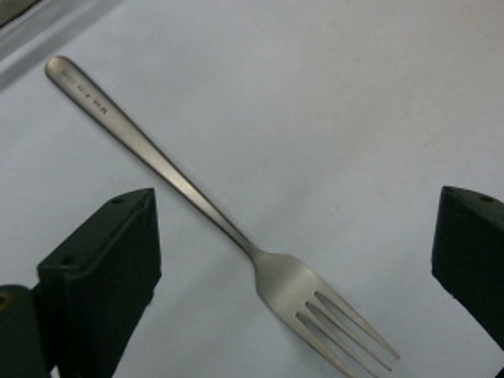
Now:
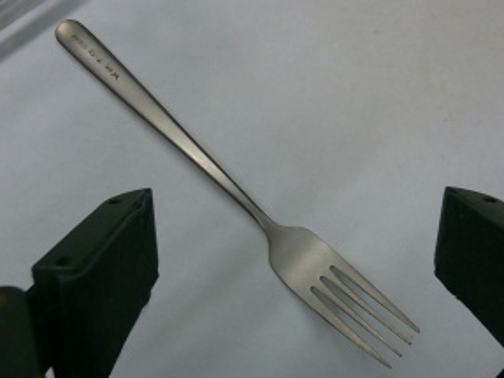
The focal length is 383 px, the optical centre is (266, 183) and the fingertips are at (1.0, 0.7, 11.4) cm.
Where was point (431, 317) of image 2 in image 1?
[412, 339]
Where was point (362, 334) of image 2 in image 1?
[345, 360]
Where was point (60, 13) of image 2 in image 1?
[50, 48]
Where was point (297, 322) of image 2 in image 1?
[284, 347]
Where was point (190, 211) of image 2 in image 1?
[179, 240]
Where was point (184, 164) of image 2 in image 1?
[171, 195]
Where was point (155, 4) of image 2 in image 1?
[142, 37]
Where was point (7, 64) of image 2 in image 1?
out of view
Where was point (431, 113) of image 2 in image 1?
[411, 139]
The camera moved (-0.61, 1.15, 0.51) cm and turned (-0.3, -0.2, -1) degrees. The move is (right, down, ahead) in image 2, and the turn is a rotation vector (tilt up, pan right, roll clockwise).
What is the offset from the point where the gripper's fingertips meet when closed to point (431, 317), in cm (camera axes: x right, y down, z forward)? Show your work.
Same point in image 1: (412, 339)
Lens distortion: small
With the camera's turn undone = (412, 339) rotated by (0.3, 0.2, 1) degrees = (410, 339)
Parallax in y = 339 - 317 = 22 px
Pixels from centre = 339 - 183 = 156 px
Depth = (focal length × move down - pixels from centre × move ahead) / parallax = (383 × 1.15 - 156 × 0.51) / 22 = (440.45 - 79.56) / 22 = 360.89 / 22 = 16.4 cm
Right of the camera = (x - centre x) × depth / focal length = (431 - 266) × 16.4 / 383 = 7.1 cm
Down from the camera = (y - centre y) × depth / focal length = (317 - 183) × 16.4 / 383 = 5.7 cm
From the fingertips = (right, down, depth) - fingertips = (7.1, 5.7, 16.4) - (1.0, 0.7, 11.4) = (6.1, 5.0, 5.0) cm
Is that point where the fingertips would close? no
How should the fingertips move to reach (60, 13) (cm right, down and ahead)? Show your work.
Same point in image 1: (50, 48)
Lens distortion: small
With the camera's turn undone = (50, 48) rotated by (0.3, 0.2, 1) degrees = (54, 42)
Parallax in y = 42 - 13 = 29 px
Pixels from centre = 42 - 183 = -141 px
Depth = (focal length × move down - pixels from centre × move ahead) / parallax = (383 × 1.15 - (-141) × 0.51) / 29 = (440.45 - (-71.91)) / 29 = 512.36 / 29 = 17.7 cm
Right of the camera ≈ -9.7 cm
Down from the camera ≈ -8.0 cm
From the fingertips = (right, down, depth) - fingertips = (-9.7, -8.0, 17.7) - (1.0, 0.7, 11.4) = (-10.7, -8.7, 6.3) cm
Is that point where the fingertips would close? no
